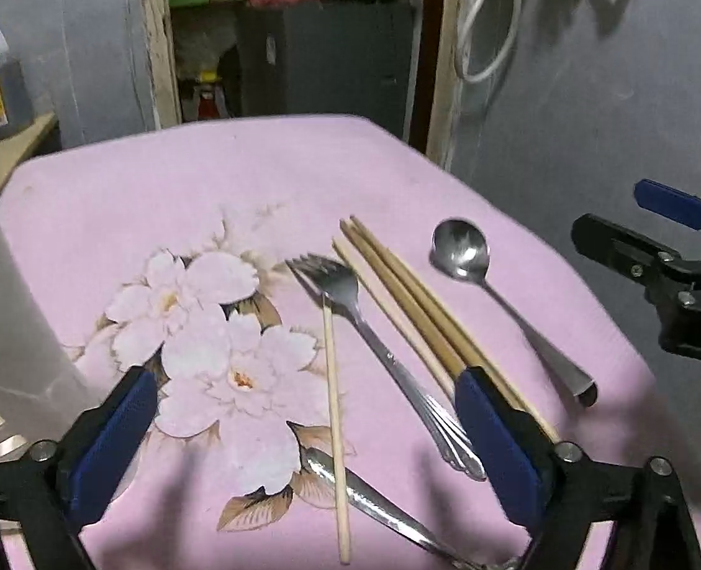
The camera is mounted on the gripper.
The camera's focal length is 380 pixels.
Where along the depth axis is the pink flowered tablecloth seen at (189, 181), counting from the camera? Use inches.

Approx. 12.1 inches

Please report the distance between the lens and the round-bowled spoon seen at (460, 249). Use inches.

Approx. 9.6 inches

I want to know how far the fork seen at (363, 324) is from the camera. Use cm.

Approx. 21.0 centimetres

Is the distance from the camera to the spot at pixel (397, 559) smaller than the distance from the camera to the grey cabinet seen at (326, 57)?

Yes

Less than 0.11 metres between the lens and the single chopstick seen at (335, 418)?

No

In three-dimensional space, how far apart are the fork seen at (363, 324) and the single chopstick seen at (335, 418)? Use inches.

Approx. 2.3 inches

